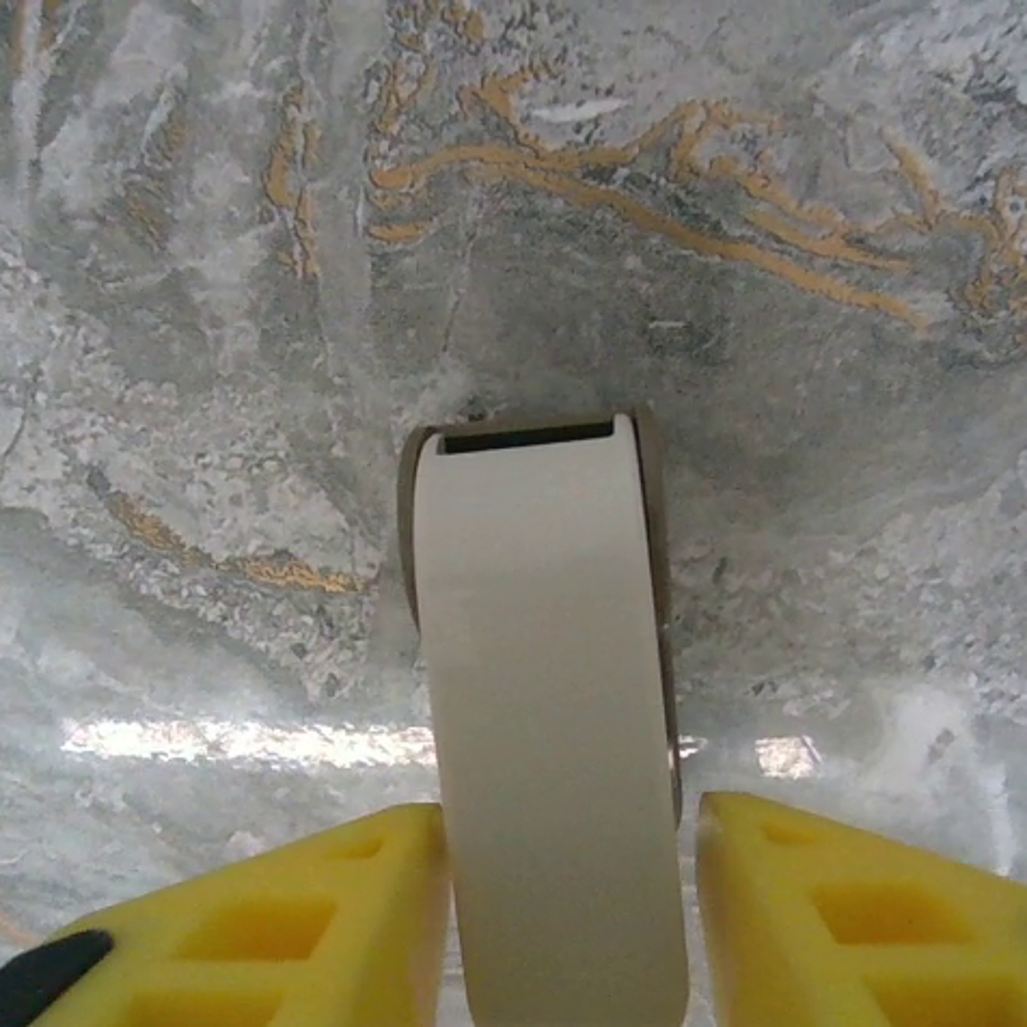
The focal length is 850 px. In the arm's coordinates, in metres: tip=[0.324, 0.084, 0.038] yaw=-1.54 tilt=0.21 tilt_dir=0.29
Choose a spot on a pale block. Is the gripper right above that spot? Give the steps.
Pale block: pixel (544, 715)
Going straight down, the gripper lands at: (573, 837)
Gap right in the picture: about -0.002 m
Gap up in the picture: about 0.020 m
Picture right, in the arm's axes = (cos(yaw), sin(yaw)) = (cos(-1.54), sin(-1.54)) = (0.031, -1.000)
Picture up, in the arm's axes = (-sin(yaw), cos(yaw)) = (1.000, 0.031)
Move = gap right * picture right + gap up * picture up = -0.002 * (0.031, -1.000) + 0.020 * (1.000, 0.031) = (0.020, 0.003) m
New position = tip + move = (0.324, 0.084) + (0.020, 0.003) = (0.344, 0.087) m
Length of the move = sqrt(0.020^2 + 0.003^2) = 0.02022 m
Lined up (within 0.02 m)? 0.02022 >= 0.02, so no
